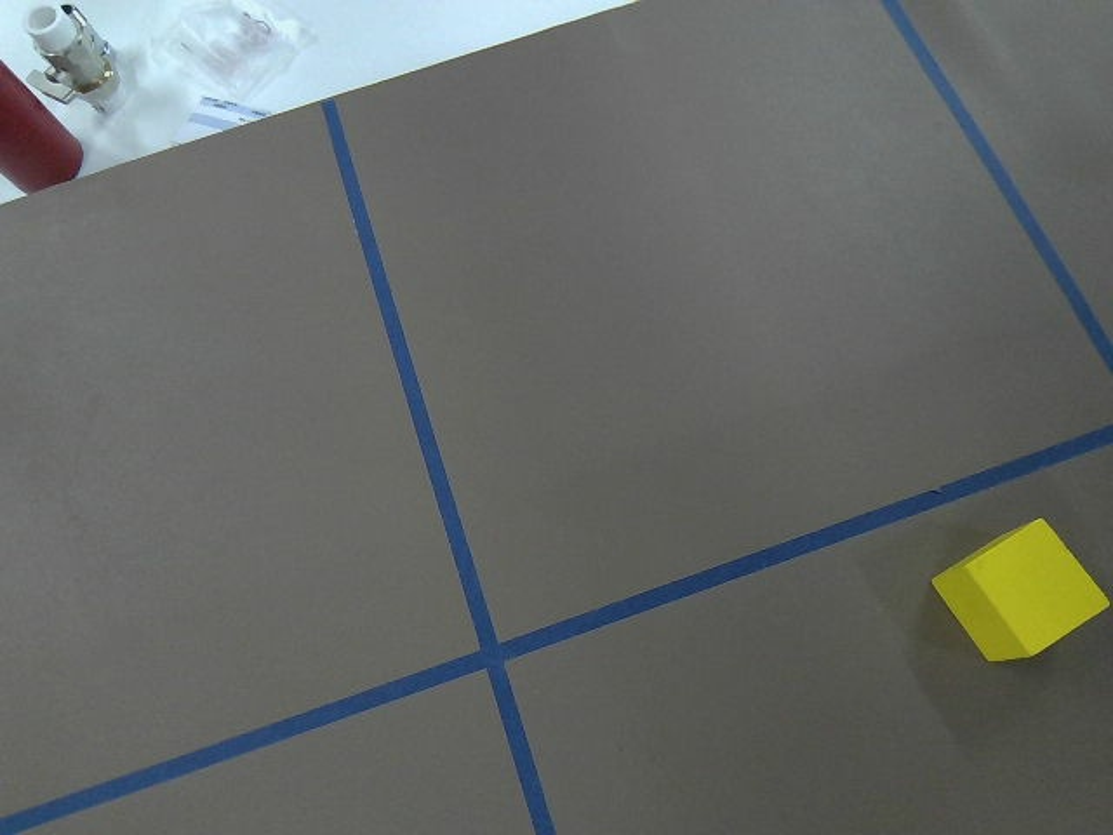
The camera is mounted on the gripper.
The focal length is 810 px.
Relative to the yellow block seen at (1021, 590), the red bottle is on the left in the image.
The way the red bottle must go, vertically in the frame, to land at the yellow block seen at (1021, 590) is down.
toward the red bottle, the camera-relative depth direction for the yellow block seen at (1021, 590): farther
